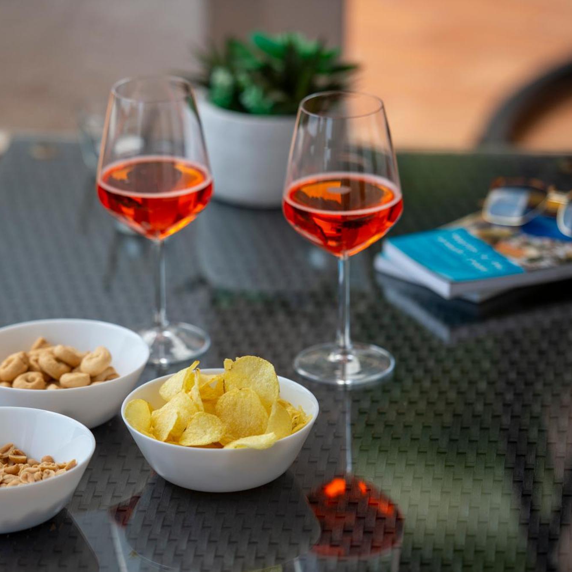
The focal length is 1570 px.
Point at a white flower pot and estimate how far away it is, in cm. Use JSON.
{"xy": [246, 154], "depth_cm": 152.9}
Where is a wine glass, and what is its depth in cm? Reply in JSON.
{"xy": [342, 212], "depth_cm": 113.6}
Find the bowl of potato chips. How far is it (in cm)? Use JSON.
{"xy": [221, 424], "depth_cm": 100.8}
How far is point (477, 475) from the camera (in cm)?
105.8
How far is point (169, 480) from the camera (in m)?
1.038
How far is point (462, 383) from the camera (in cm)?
118.9
